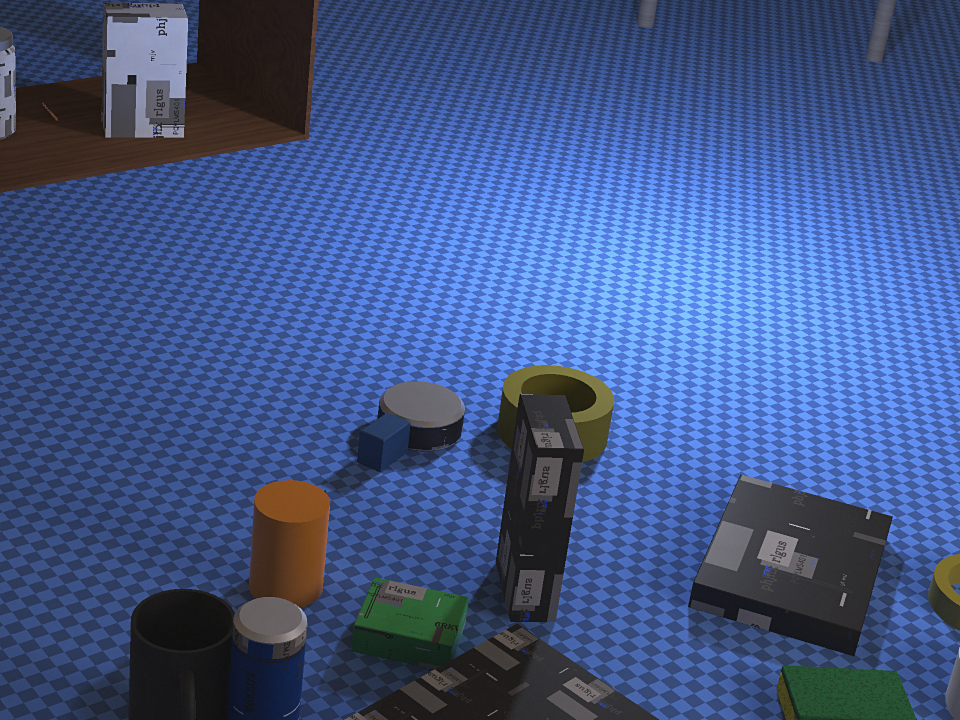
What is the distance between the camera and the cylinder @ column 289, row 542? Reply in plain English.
Roughly 4.9 feet.
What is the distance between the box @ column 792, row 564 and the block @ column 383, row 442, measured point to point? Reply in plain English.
Best guess: 1.3 feet.
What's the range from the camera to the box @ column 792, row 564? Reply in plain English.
5.4 feet or so.
